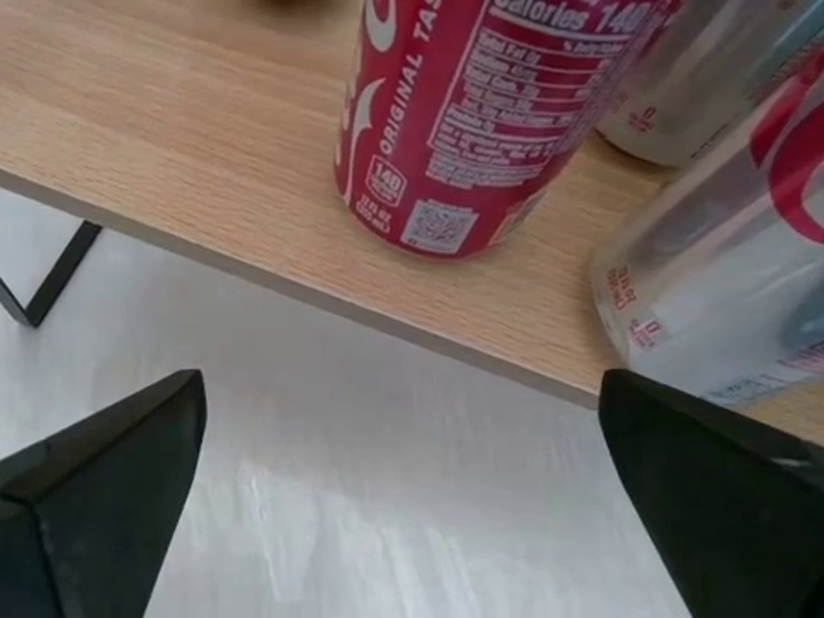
- Where does the red can at pixel (488, 74) lie vertically with respect to the gripper's line of approach, according to the wrist camera (millimetres)? A rough figure will do. Write numbers in words.
- up: sixty-one millimetres
- Quick one: lateral offset from the jaws to the red can at pixel (488, 74) (millimetres)? A rough figure will do. Write numbers in words.
- right: seventeen millimetres
- How much further along its pointing direction must the tool tip go to reach the level of the red can at pixel (488, 74) (millimetres)? A rough figure will do. Write numbers in words.
- twenty-nine millimetres
